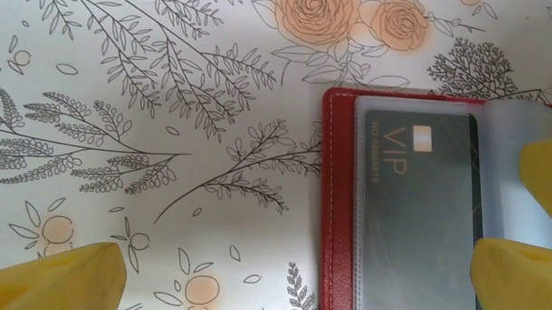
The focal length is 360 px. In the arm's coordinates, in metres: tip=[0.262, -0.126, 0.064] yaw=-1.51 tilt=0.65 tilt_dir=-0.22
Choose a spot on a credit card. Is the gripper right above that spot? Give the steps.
Credit card: pixel (422, 217)
Where the gripper would land: (272, 232)
Error right in the picture ≈ 0.061 m
Error up in the picture ≈ 0.005 m
Picture right, in the arm's axes = (cos(yaw), sin(yaw)) = (cos(-1.51), sin(-1.51)) = (0.061, -0.998)
Picture up, in the arm's axes = (-sin(yaw), cos(yaw)) = (0.998, 0.061)
Move = error right · picture right + error up · picture up = 0.061 · (0.061, -0.998) + 0.005 · (0.998, 0.061) = (0.009, -0.061) m
Goal = tip + move = (0.262, -0.126) + (0.009, -0.061) = (0.271, -0.187) m
Distance to move = √(0.009² + (-0.061)²) = 0.062 m
Lined up (within 0.02 m)? 0.062 ≥ 0.02, so no
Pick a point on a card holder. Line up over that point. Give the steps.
Card holder: pixel (339, 217)
Where the gripper would land: (272, 232)
Error right in the picture ≈ 0.026 m
Error up in the picture ≈ 0.005 m
Picture right, in the arm's axes = (cos(yaw), sin(yaw)) = (cos(-1.51), sin(-1.51)) = (0.061, -0.998)
Picture up, in the arm's axes = (-sin(yaw), cos(yaw)) = (0.998, 0.061)
Move = error right · picture right + error up · picture up = 0.026 · (0.061, -0.998) + 0.005 · (0.998, 0.061) = (0.007, -0.026) m
Goal = tip + move = (0.262, -0.126) + (0.007, -0.026) = (0.269, -0.152) m
Distance to move = √(0.007² + (-0.026)²) = 0.027 m
Already lined up (within 0.02 m)? 0.027 ≥ 0.02, so no
